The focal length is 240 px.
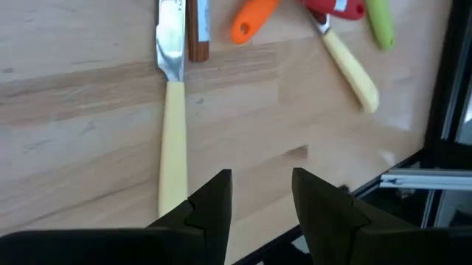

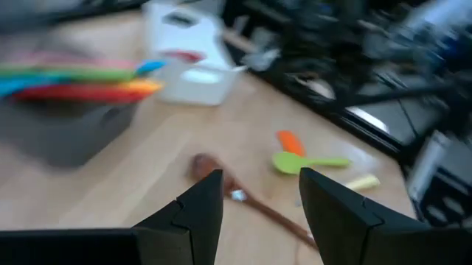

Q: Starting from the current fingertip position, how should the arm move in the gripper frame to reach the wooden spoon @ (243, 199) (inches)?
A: 0.1 to the left, then 5.0 down, then 6.4 forward
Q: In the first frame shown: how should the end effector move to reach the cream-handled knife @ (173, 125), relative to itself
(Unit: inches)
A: 2.0 to the left, then 0.4 up, then 1.9 forward
